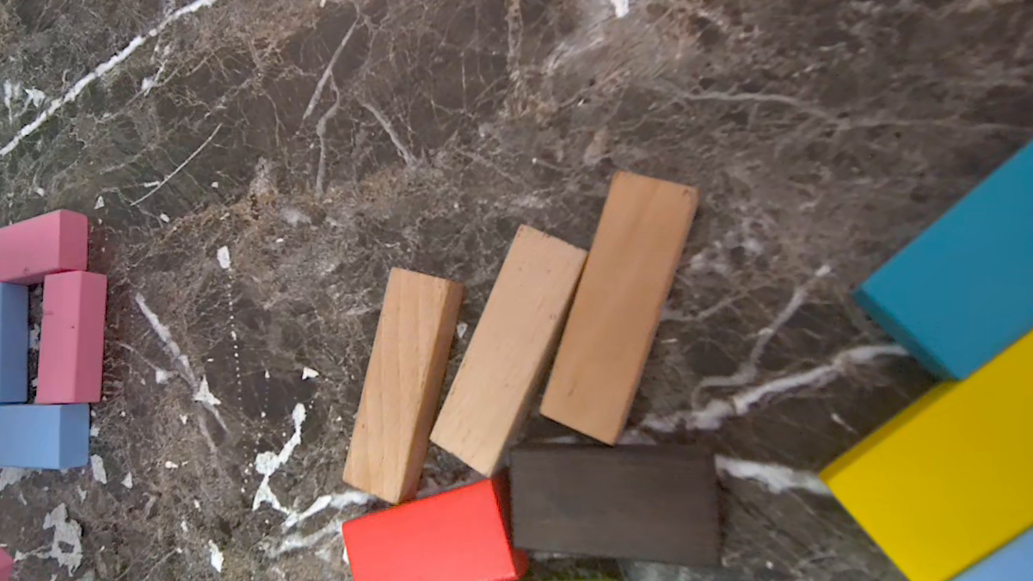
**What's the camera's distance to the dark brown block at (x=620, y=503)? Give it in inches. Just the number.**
6.7

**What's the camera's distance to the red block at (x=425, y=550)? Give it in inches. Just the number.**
7.7

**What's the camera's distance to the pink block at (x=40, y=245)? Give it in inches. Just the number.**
11.7

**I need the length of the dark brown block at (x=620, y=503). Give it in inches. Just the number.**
2.3

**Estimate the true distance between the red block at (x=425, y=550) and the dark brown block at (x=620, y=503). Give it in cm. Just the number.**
6.7

